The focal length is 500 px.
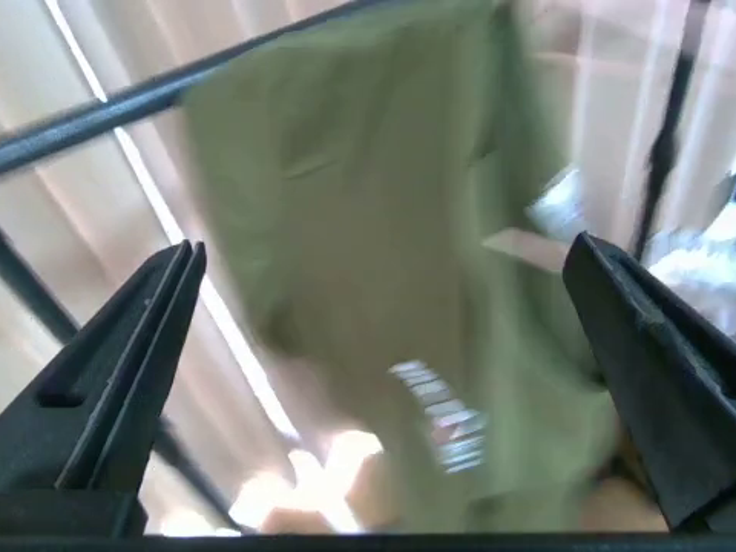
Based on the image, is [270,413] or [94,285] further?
[270,413]

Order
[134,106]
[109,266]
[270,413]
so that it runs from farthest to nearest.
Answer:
[270,413], [109,266], [134,106]

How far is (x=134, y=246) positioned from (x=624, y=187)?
106.0 centimetres

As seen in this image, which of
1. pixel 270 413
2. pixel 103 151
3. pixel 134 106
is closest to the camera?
pixel 134 106

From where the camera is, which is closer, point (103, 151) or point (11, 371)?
point (103, 151)

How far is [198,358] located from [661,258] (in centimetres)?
91.0

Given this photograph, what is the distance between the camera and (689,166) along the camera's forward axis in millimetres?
1258

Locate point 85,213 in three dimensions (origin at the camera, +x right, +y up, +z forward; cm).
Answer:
(-37.0, 8.2, 62.7)

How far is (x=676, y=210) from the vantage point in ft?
4.438

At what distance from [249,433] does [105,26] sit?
30.23 inches

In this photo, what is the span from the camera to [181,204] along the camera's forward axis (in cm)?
65.6

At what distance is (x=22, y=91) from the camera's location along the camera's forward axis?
1.694 ft

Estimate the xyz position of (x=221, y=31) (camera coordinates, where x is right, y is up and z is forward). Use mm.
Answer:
(-172, 286, 567)

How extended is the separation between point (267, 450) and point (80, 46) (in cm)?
84.1

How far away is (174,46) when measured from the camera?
0.579 m

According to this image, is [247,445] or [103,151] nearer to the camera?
[103,151]

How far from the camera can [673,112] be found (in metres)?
0.610

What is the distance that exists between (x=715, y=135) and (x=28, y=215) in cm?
144.0

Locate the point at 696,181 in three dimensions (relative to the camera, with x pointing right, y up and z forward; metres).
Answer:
(0.847, 0.245, 1.314)

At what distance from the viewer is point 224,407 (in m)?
0.935

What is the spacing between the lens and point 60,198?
2.004ft

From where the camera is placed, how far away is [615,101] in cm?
99.8

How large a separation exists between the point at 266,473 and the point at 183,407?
29.8 centimetres
